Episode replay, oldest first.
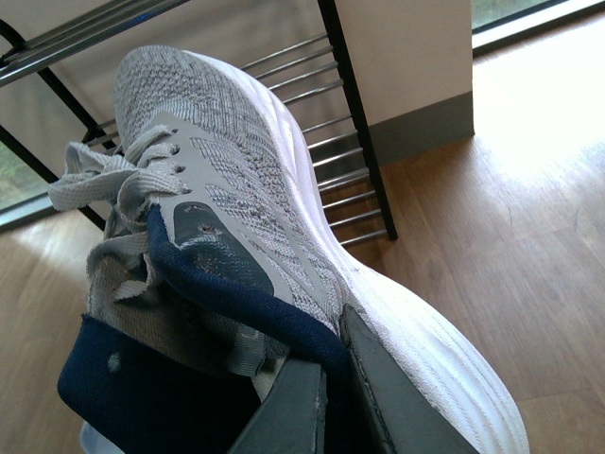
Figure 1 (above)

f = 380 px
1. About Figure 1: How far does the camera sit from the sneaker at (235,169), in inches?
5.4 inches
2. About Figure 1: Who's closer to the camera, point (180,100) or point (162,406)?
point (162,406)
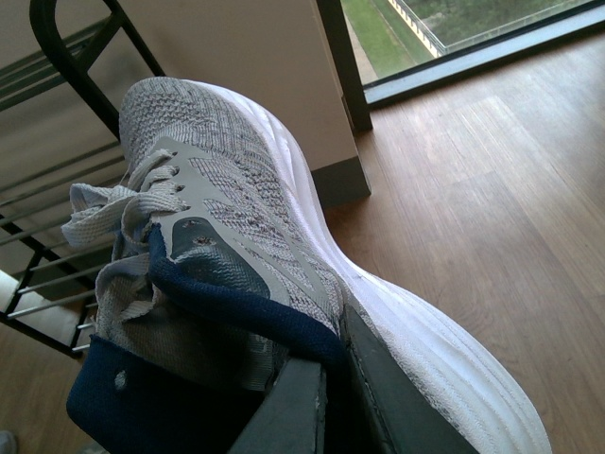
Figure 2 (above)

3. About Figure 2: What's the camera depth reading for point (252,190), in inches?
5.4 inches
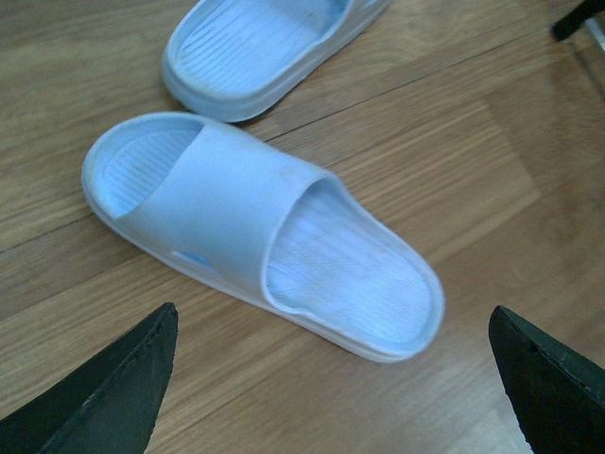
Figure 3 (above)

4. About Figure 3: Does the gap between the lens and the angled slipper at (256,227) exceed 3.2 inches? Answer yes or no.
yes
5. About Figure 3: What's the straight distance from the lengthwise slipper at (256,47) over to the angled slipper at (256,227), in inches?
5.9 inches
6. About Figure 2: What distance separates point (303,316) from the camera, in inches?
3.1 inches
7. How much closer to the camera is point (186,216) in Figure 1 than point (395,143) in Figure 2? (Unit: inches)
32.7 inches
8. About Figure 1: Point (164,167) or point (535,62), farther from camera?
point (535,62)
